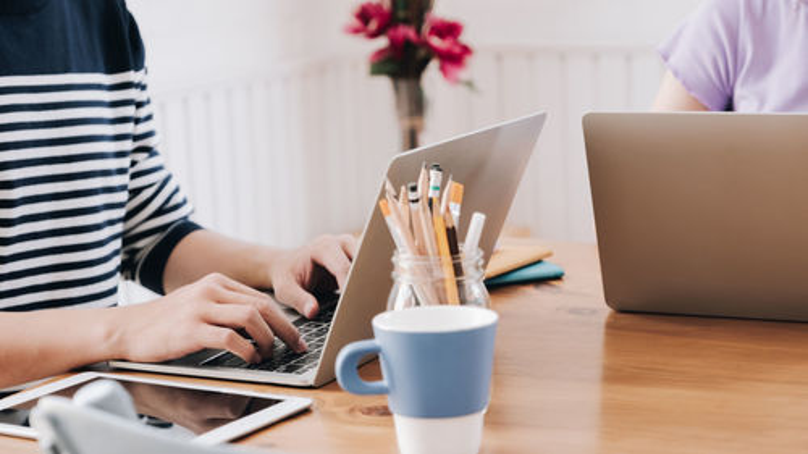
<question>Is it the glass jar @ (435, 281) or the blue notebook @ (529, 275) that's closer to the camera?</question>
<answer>The glass jar.</answer>
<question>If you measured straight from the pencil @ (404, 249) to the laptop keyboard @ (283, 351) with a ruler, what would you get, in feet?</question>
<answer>About 0.8 ft.</answer>
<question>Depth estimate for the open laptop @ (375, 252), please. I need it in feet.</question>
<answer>About 4.9 ft.</answer>
